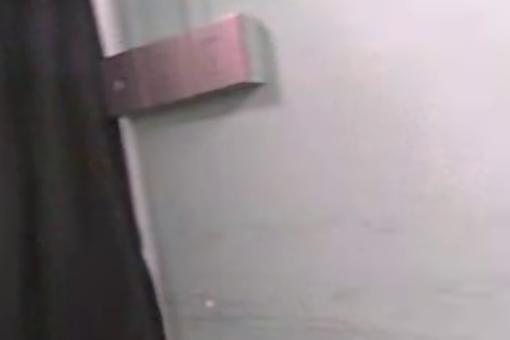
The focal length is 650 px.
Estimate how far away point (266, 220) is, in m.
0.90
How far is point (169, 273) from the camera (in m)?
1.03
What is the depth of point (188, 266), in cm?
100.1
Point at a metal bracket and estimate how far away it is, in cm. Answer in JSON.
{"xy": [184, 66], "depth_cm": 88.9}
